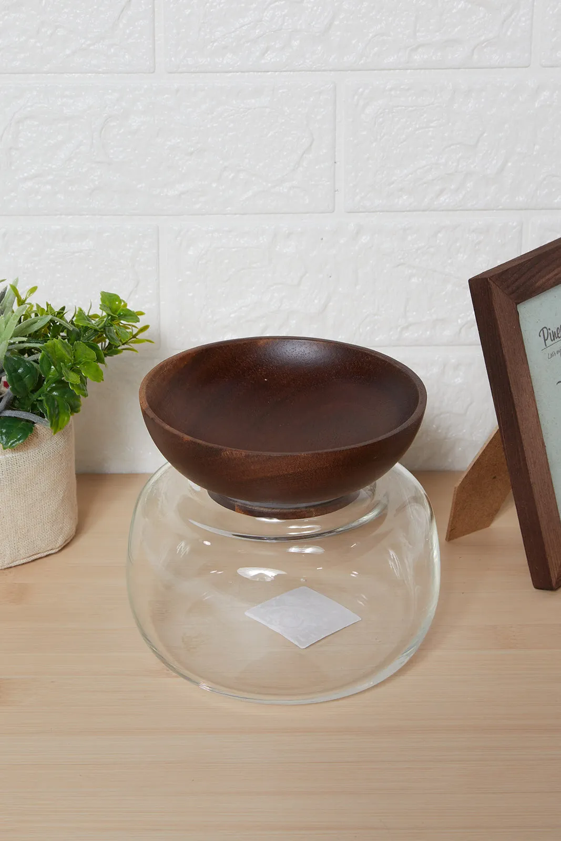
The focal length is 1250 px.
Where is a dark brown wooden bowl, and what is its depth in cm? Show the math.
Location: (281, 420)
Endpoints: (144, 420), (420, 422)
Apparent size = sqrt((420 - 144)**2 + (422 - 420)**2) = 276 px
Real size ~ 14.9 cm
Distance from the camera = focal length * real size / apparent size = 1250 * 14.9 / 276 = 67.5 cm
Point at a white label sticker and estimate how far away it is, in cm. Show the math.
Location: (303, 616)
Endpoints: (245, 612), (359, 620)
Apparent size = sqrt((359 - 245)**2 + (620 - 612)**2) = 114 px
Real size ~ 6.0 cm
Distance from the camera = focal length * real size / apparent size = 1250 * 6.0 / 114 = 65.8 cm
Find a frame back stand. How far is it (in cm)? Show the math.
Location: (479, 490)
Endpoints: (455, 539), (500, 433)
Apparent size = sqrt((500 - 455)**2 + (539 - 433)**2) = 115 px
Real size ~ 6.7 cm
Distance from the camera = focal length * real size / apparent size = 1250 * 6.7 / 115 = 72.8 cm
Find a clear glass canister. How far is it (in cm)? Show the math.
Location: (283, 588)
Endpoints: (130, 588), (437, 591)
Apparent size = sqrt((437 - 130)**2 + (591 - 588)**2) = 307 px
Real size ~ 16.1 cm
Distance from the camera = focal length * real size / apparent size = 1250 * 16.1 / 307 = 65.6 cm
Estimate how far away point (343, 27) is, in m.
0.729
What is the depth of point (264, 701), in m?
0.607
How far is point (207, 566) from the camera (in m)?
0.667
